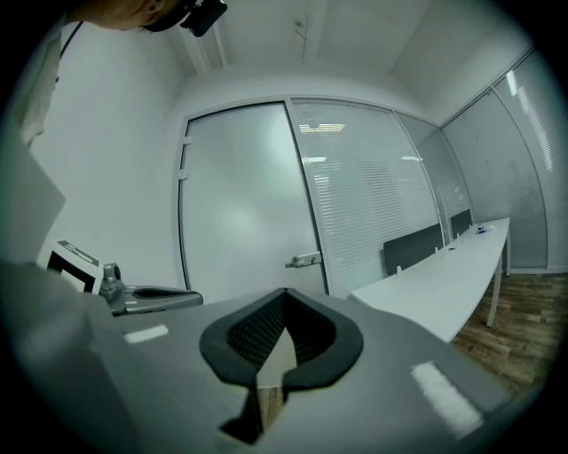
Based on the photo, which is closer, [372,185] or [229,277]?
[229,277]

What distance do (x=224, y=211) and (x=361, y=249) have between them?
890 mm

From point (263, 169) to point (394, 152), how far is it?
1.126 m

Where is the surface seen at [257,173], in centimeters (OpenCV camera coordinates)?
(-17.8, -33.3, 82.2)

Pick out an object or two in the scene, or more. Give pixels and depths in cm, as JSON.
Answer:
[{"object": "handle", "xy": [305, 262], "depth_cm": 74.1}]

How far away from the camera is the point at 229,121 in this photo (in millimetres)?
881

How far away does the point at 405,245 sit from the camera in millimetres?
724

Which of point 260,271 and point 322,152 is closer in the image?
point 260,271

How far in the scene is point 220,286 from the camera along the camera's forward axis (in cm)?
71.2

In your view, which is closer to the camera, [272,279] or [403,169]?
[272,279]

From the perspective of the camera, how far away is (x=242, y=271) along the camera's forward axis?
0.733m

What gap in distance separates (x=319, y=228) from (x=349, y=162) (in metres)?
0.539

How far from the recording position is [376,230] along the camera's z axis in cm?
79.3

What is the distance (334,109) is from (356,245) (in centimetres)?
116.4

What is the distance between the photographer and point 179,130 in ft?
2.714

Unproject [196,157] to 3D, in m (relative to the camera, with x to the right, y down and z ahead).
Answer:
(-0.656, -0.500, 0.823)

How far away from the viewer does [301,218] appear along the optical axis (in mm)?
794

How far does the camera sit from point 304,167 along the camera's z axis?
818 mm
